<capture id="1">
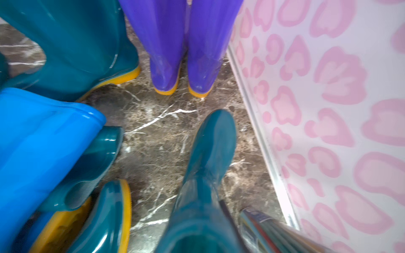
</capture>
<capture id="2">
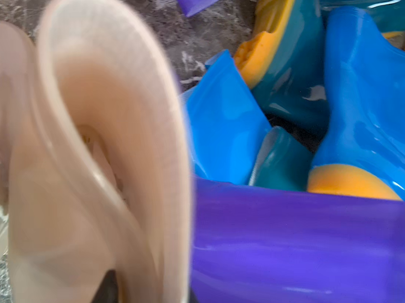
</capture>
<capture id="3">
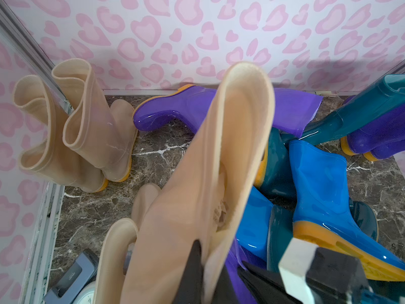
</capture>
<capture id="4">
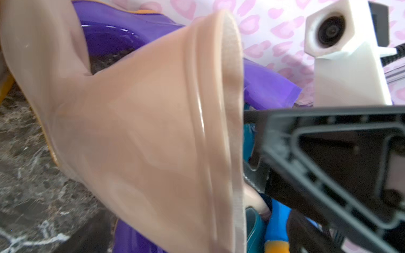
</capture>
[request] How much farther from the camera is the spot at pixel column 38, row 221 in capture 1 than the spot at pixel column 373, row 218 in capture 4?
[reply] 4.7 in
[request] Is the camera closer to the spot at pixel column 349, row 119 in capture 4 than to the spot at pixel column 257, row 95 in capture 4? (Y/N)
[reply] Y
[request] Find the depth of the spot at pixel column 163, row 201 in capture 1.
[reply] 11.5 in
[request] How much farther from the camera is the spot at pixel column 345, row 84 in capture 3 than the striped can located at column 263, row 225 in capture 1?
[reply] 18.1 in
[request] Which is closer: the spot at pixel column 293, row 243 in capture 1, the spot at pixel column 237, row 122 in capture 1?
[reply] the spot at pixel column 293, row 243 in capture 1
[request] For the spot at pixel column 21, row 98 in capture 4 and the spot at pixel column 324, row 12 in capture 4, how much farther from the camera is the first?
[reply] 5.1 in
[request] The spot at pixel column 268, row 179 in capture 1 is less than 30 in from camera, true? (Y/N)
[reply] Y
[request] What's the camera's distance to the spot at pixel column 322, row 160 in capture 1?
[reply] 11.1 in
